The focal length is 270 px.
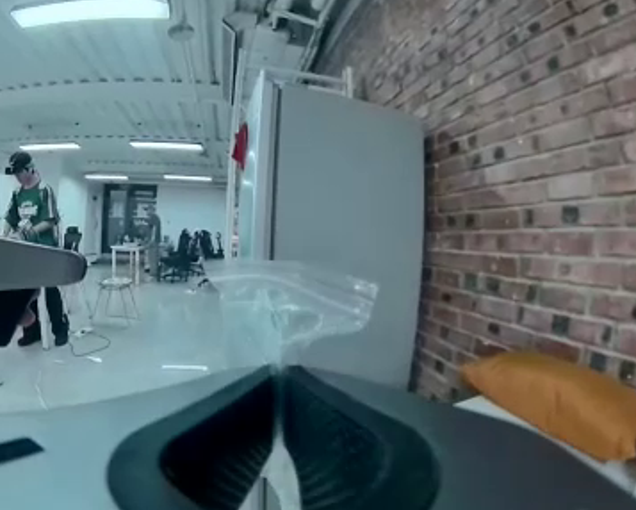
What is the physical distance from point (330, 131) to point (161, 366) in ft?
6.883

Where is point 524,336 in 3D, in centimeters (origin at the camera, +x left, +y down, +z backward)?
(-49.9, 20.0, -56.2)

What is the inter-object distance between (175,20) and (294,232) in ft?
6.389

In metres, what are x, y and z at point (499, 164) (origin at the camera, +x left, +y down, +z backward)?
(-0.487, -0.228, -0.624)

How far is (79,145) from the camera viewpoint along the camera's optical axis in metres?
3.078

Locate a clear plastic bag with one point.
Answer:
[294, 295]

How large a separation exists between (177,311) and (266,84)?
3.266 metres

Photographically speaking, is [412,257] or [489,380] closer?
[489,380]

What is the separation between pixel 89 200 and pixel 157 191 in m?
1.367

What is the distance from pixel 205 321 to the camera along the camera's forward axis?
2.940 meters

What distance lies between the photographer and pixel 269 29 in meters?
1.512

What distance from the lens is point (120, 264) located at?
3.847 m

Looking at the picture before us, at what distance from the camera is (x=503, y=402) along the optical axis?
448mm

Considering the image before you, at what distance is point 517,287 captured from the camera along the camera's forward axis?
1.937ft

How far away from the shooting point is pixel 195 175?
12.428 ft

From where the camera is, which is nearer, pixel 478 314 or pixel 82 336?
pixel 478 314

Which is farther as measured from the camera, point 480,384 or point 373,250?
point 373,250

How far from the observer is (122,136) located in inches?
131.38
